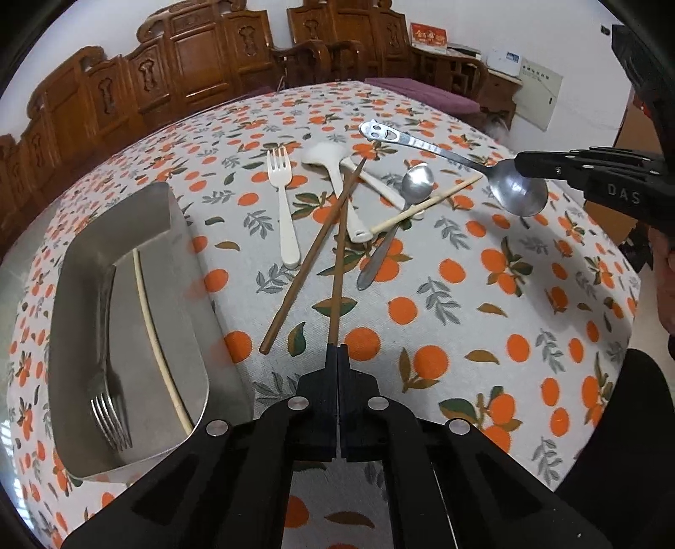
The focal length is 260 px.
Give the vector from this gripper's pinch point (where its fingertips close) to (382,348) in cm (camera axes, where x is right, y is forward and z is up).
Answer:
(2.7, 1.7, -0.1)

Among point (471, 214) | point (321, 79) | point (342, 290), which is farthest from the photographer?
point (321, 79)

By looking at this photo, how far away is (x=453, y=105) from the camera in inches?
30.91

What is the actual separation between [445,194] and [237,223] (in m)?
0.200

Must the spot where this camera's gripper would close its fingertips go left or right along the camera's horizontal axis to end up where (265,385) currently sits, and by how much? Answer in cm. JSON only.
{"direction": "left", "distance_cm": 4.0}

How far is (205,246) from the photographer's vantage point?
0.648 feet

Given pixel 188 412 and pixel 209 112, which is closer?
pixel 188 412

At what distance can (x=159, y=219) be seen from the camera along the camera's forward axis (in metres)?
0.196

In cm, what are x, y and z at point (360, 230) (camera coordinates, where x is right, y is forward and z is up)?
(1.8, 19.8, 4.4)

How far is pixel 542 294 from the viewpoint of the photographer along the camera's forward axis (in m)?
0.165

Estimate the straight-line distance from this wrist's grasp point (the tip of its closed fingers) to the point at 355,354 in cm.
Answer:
2.0

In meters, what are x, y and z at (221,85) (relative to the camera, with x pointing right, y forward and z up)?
(-0.523, 0.825, 0.912)

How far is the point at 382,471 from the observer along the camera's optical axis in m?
0.108

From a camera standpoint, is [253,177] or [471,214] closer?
[471,214]

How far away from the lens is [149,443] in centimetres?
10.8

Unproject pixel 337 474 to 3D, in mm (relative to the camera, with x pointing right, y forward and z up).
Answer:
(0, 108, -96)

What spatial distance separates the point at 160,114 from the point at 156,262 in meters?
1.142

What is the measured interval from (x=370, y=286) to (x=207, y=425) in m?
0.131

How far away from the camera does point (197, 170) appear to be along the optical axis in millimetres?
277

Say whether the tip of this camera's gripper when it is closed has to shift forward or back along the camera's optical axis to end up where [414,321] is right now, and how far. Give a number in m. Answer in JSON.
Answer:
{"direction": "forward", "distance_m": 0.027}

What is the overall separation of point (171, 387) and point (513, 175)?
0.277m

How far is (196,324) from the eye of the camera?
4.11 inches

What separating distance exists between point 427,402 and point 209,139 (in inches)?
18.05

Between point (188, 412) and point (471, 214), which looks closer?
point (188, 412)

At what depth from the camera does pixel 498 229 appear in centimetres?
20.6

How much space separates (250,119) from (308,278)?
384 millimetres

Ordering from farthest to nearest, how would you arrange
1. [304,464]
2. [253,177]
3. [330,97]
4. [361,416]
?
[330,97] → [253,177] → [304,464] → [361,416]
